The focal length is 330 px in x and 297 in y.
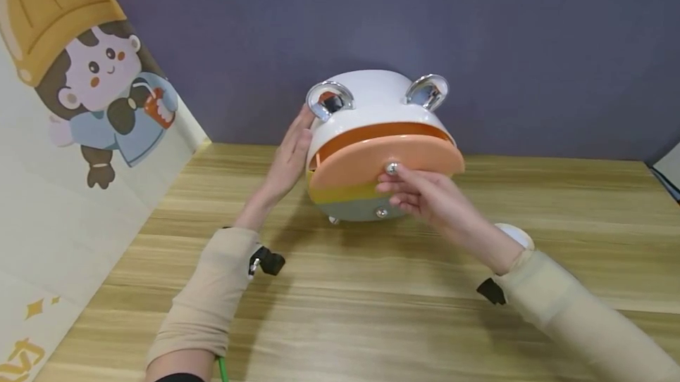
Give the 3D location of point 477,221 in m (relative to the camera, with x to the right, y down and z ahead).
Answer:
(0.150, 0.037, 0.356)

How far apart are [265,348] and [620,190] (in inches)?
28.12

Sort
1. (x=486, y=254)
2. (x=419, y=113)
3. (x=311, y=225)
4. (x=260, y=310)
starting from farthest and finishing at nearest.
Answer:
(x=311, y=225), (x=260, y=310), (x=419, y=113), (x=486, y=254)

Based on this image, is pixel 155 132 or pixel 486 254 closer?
pixel 486 254

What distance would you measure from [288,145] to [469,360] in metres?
0.41

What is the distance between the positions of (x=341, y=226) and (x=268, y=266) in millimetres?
170

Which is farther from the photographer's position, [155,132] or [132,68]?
[155,132]

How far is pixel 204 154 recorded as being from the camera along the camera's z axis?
0.75m

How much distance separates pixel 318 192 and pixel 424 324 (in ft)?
0.84

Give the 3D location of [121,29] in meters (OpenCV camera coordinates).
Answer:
(-0.342, -0.284, 0.514)

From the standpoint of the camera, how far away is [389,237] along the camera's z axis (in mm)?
589

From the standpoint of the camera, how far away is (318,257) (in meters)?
0.57

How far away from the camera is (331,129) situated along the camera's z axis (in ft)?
1.48

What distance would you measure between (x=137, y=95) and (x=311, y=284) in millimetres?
462

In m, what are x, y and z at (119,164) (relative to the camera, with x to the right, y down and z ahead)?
(-0.356, -0.048, 0.549)

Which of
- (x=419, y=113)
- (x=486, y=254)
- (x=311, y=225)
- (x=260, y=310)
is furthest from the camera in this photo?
(x=311, y=225)

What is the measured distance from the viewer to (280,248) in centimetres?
58.4

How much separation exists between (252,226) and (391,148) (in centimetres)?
21.6

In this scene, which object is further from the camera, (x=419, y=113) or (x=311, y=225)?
(x=311, y=225)

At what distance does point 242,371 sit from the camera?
1.504ft

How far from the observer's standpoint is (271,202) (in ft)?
1.55

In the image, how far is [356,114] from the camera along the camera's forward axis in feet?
1.45

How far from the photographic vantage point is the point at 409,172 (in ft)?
1.28
